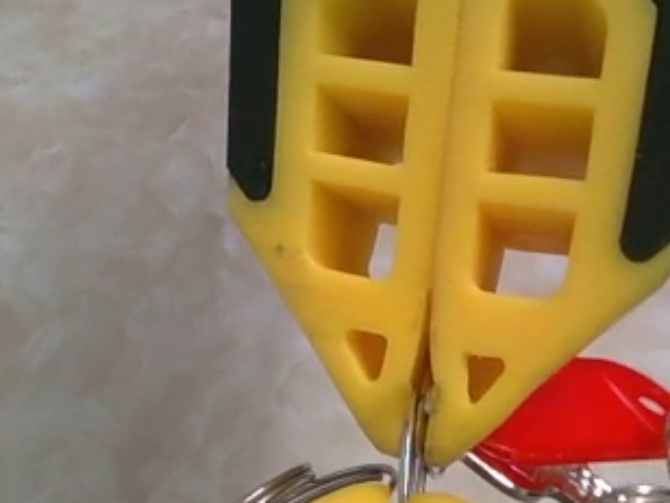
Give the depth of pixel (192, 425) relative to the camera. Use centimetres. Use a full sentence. The z-distance from the camera to pixel (192, 425) is 30.2 cm.
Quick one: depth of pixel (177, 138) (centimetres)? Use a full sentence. Seen from the camera, pixel (177, 138) lies at a depth of 41.7 cm.
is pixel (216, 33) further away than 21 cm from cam Yes
